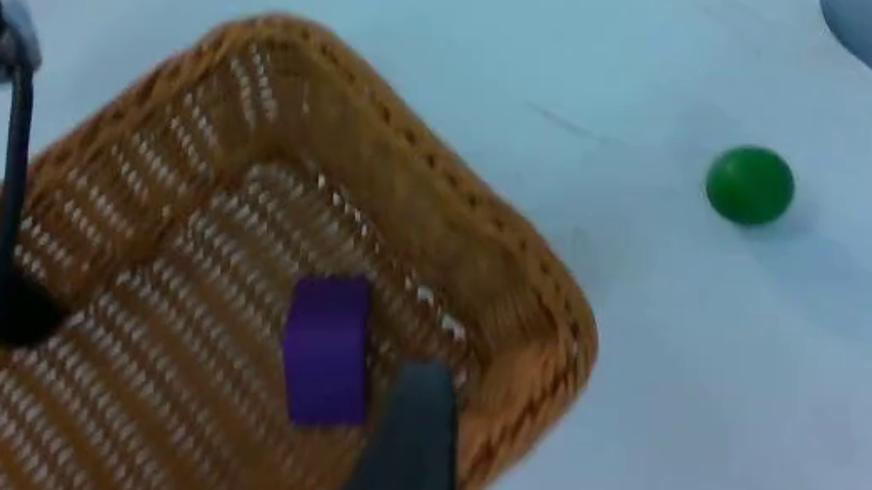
<question>If the camera had to face the woven basket @ 262,162 squarely, which way would it rotate, left or right? Answer in JSON.</question>
<answer>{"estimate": "left"}</answer>
<question>If you stood where the camera is, facing the same way, which way, left or right, would you turn your head to look straight at the woven basket @ 262,162? Answer in JSON.</question>
<answer>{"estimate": "left"}</answer>
